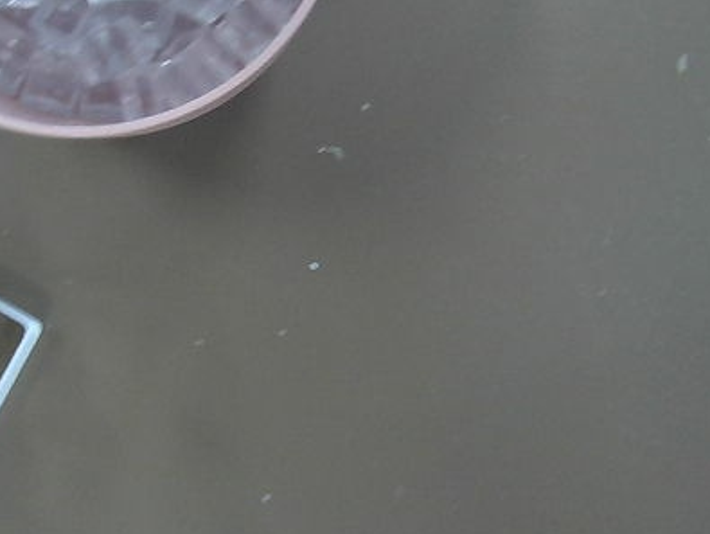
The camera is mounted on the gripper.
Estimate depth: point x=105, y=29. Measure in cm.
33.9
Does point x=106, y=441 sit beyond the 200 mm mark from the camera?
Yes.
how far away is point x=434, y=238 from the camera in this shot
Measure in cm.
39.1
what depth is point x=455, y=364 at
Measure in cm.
38.8
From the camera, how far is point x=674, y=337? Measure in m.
0.393
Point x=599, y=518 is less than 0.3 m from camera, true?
No.
